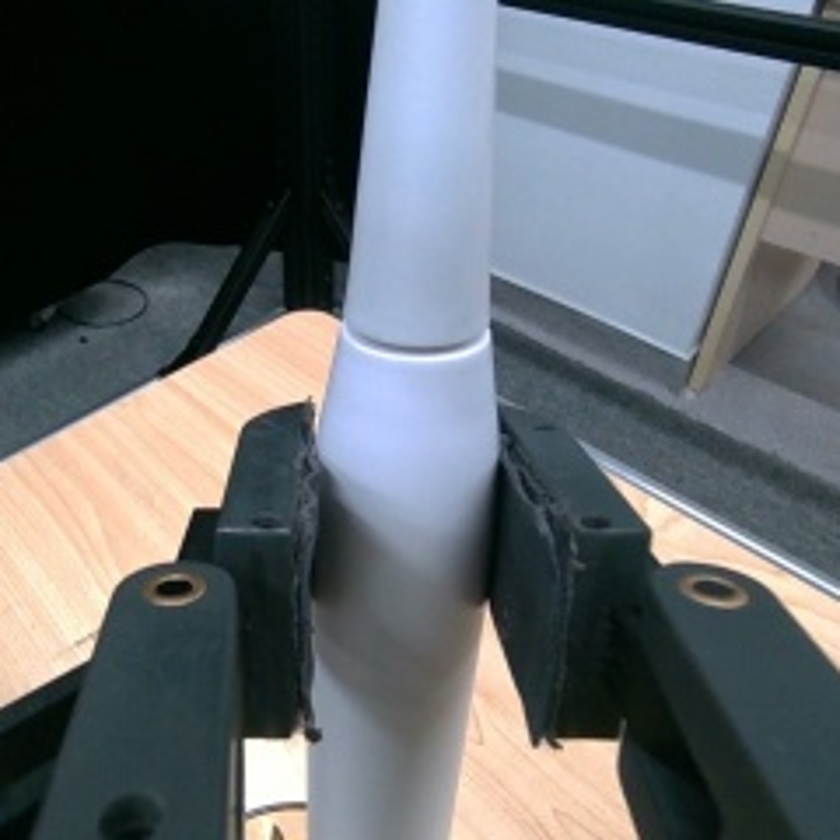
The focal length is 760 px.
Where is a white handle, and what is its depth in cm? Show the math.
Pixel: (404, 488)
Edge pixels: (320, 416), (495, 423)
Apparent span = √((495 − 320)² + (423 − 416)²) = 175 px
Physical span ≈ 2.1 cm
Distance = focal length × physical span / apparent span = 760 × 2.1 / 175 = 9.1 cm
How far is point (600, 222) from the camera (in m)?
1.39
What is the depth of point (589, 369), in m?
1.49
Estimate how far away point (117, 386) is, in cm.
150.1
